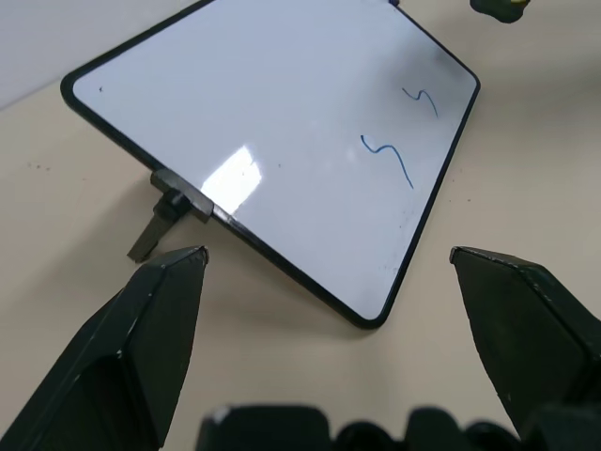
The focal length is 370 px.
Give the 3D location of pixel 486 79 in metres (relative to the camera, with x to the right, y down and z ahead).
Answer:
(0.174, -0.138, 0.343)

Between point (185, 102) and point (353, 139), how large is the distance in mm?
105

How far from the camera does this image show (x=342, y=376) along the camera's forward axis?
0.18 meters

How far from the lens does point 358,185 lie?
222 millimetres

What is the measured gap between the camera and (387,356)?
0.603 feet

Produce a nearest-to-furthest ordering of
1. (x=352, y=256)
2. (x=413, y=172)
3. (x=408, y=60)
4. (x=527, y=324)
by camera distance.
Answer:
(x=527, y=324) < (x=352, y=256) < (x=413, y=172) < (x=408, y=60)

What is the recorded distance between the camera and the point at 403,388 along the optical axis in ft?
0.56

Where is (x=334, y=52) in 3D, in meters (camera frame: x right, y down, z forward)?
(0.024, -0.126, 0.265)

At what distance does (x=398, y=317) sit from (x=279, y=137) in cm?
11.8

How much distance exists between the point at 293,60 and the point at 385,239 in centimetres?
13.0

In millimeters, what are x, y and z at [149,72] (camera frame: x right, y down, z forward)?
(-77, -78, 186)

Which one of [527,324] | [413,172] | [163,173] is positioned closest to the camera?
[527,324]

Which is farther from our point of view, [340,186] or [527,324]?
[340,186]

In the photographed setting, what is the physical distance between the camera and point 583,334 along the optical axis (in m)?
0.06

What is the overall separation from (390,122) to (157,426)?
0.784ft

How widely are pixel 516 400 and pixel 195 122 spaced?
0.571ft

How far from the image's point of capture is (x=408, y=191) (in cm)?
23.9

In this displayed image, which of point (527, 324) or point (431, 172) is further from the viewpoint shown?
point (431, 172)

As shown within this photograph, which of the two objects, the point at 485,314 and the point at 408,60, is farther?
the point at 408,60

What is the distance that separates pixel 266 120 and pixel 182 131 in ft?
0.16

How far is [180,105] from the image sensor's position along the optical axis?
188 millimetres

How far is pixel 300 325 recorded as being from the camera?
0.20 metres

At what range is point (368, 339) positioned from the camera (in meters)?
0.19
